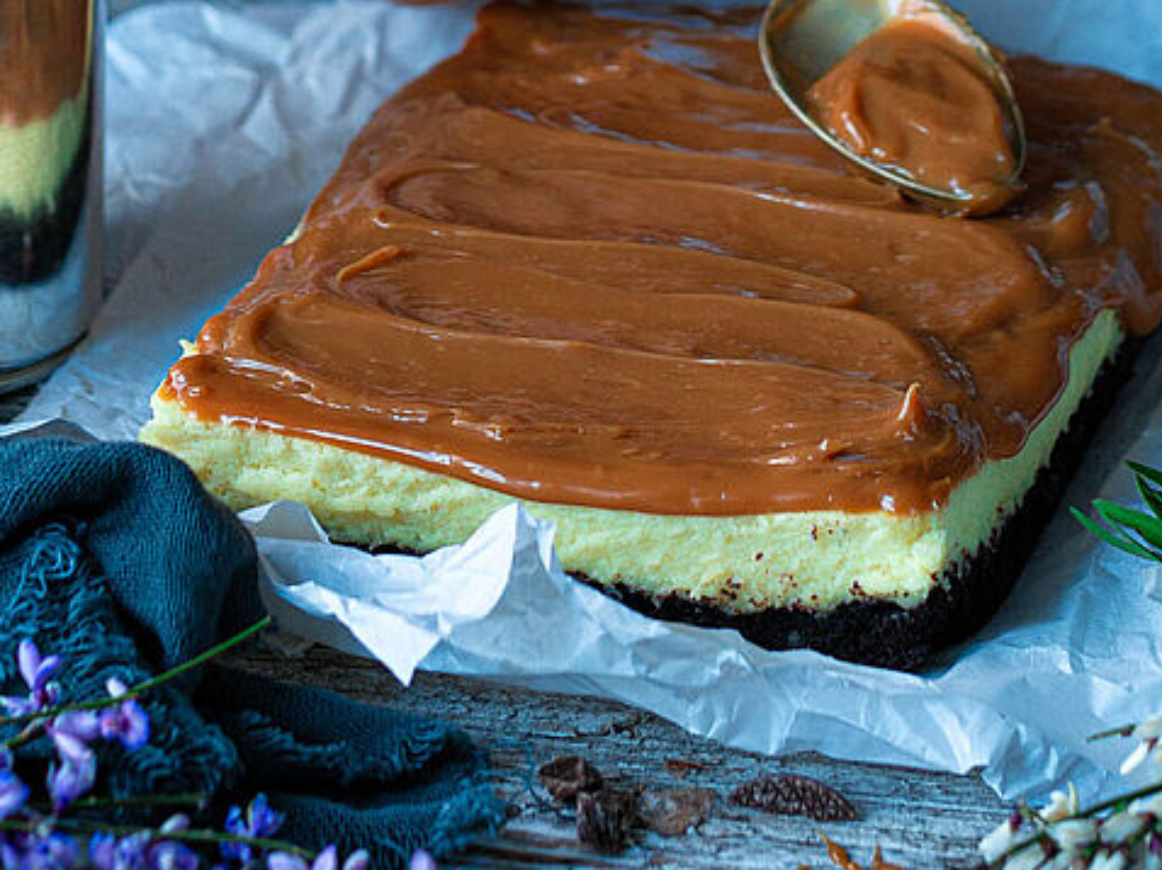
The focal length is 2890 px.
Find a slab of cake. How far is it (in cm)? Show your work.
Location: (691, 329)
Opposite edges: (202, 329), (1151, 329)
Span in pixels = 1151 - 202 = 949 px
Actual span ≈ 15.6 cm
Distance = focal length × actual span / span in pixels = 2890 × 15.6 / 949 = 47.5 cm
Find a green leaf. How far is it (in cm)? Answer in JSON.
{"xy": [1153, 530], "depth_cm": 44.2}
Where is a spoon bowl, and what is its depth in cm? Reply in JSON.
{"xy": [839, 27], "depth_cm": 57.6}
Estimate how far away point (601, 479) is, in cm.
44.1
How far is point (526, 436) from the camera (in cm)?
44.7
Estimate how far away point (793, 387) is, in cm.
45.7
